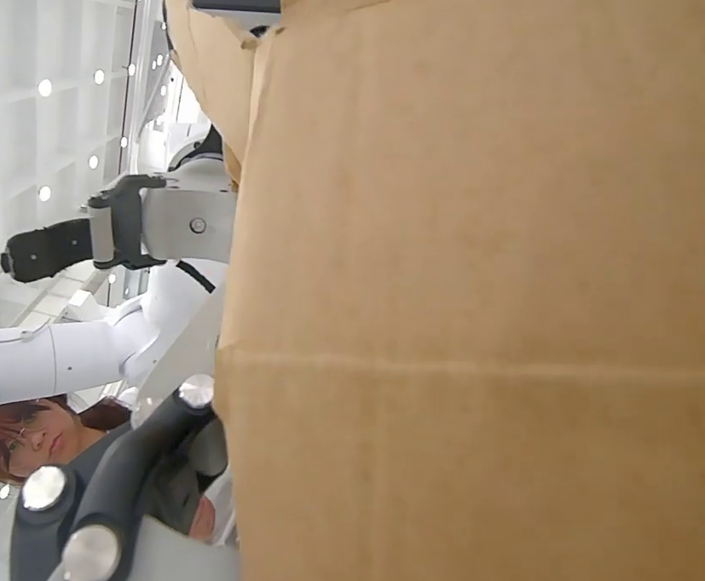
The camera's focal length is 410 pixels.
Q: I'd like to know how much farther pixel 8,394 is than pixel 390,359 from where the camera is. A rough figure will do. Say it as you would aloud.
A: three hundred twenty-eight millimetres
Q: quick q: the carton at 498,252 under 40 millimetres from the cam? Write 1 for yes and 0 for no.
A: 0
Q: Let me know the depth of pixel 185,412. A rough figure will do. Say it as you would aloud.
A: seventy-six millimetres
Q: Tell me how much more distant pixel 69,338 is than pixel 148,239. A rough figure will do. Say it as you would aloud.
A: two hundred twenty-six millimetres
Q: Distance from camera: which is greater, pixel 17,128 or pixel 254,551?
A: pixel 17,128
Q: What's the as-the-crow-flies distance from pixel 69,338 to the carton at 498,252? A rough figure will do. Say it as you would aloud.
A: five hundred three millimetres
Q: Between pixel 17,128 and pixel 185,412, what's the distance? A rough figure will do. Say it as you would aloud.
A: five thousand eight hundred fifty-three millimetres
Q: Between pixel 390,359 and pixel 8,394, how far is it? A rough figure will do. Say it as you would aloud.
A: five hundred twenty-four millimetres
